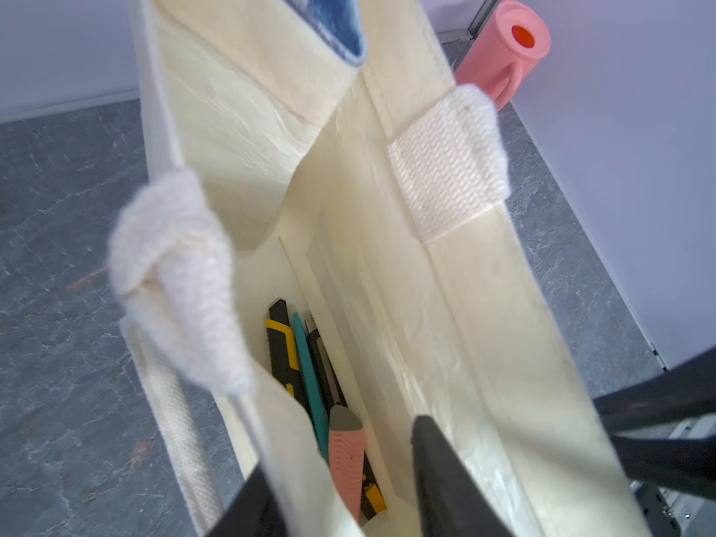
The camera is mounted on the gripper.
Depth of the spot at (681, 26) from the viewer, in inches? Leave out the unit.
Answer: 15.0
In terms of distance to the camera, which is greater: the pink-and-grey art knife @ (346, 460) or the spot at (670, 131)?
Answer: spot at (670, 131)
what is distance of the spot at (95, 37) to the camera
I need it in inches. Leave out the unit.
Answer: 12.3
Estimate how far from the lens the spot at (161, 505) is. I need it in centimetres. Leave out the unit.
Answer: 28.1
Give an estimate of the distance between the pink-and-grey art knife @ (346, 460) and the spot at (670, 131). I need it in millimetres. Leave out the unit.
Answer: 583
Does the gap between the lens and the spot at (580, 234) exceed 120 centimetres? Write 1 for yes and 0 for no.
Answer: 0
